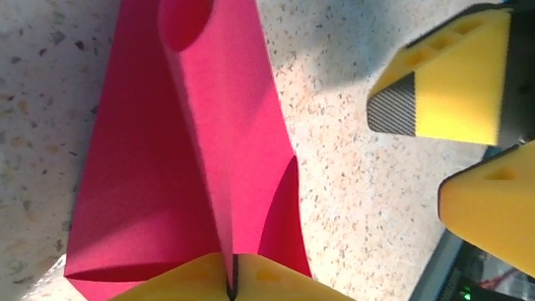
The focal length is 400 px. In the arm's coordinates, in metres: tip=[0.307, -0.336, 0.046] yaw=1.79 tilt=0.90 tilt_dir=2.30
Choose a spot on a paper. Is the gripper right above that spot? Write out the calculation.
Paper: pixel (191, 172)
Where the gripper would land: (153, 242)
Gap right in the image ≈ 0.013 m
Gap up in the image ≈ 0.020 m
Image right, in the arm's axes = (cos(yaw), sin(yaw)) = (cos(1.79), sin(1.79)) = (-0.217, 0.976)
Image up, in the arm's axes = (-sin(yaw), cos(yaw)) = (-0.976, -0.217)
Move = gap right · image right + gap up · image up = 0.013 · (-0.217, 0.976) + 0.020 · (-0.976, -0.217) = (-0.022, 0.008) m
New position = tip + move = (0.307, -0.336) + (-0.022, 0.008) = (0.285, -0.328) m
Distance to move = √((-0.022)² + 0.008²) = 0.023 m
Lined up (within 0.02 m)? 0.023 ≥ 0.02, so no
